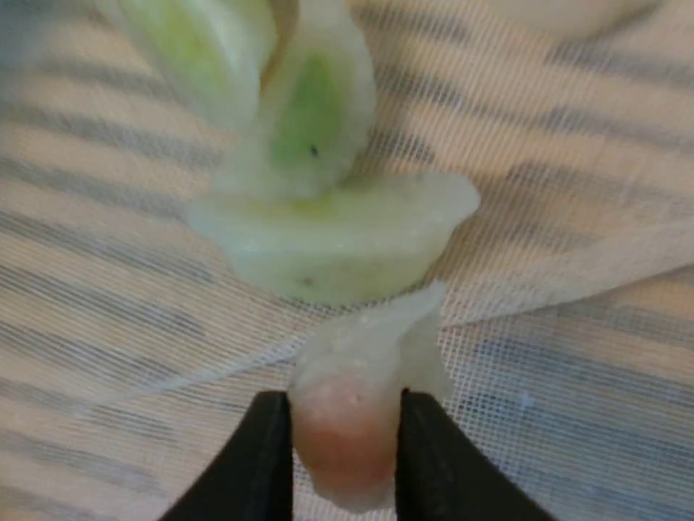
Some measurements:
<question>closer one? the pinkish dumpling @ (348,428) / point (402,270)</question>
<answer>the pinkish dumpling @ (348,428)</answer>
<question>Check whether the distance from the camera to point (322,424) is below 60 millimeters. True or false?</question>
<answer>false</answer>
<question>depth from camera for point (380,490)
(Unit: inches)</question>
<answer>4.4 inches</answer>
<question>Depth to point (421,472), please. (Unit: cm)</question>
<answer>9.3 centimeters</answer>
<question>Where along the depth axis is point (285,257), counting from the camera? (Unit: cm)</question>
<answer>16.2 centimeters</answer>
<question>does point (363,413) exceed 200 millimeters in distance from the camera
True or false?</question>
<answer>false</answer>
